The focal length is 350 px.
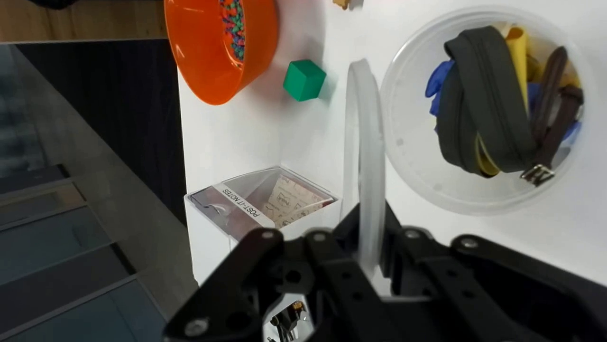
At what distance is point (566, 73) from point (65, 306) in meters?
4.605

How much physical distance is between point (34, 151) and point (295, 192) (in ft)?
18.877

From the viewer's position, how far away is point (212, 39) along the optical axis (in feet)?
1.526

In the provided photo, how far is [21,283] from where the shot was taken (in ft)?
12.483

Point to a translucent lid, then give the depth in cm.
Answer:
[371, 142], 13.2 cm

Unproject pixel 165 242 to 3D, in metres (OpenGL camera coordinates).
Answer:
(-1.320, -0.646, -3.246)

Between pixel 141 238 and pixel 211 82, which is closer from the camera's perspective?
pixel 211 82

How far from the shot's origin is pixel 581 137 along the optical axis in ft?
0.729

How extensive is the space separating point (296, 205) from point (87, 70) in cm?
385.1

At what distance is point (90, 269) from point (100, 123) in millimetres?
1727

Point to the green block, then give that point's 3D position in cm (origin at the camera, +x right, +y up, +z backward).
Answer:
(305,80), at (-0.1, 9.3, -34.6)

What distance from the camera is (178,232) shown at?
291.2 cm

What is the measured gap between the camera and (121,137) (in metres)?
3.349

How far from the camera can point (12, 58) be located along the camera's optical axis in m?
4.243

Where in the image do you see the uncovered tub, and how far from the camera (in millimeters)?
(412, 142), 236 millimeters

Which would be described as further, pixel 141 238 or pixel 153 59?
pixel 141 238

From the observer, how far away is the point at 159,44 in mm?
2254

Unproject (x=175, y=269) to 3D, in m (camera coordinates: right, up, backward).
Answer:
(-1.229, -0.899, -3.264)

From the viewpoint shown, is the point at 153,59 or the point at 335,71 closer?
the point at 335,71

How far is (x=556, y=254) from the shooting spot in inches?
9.88
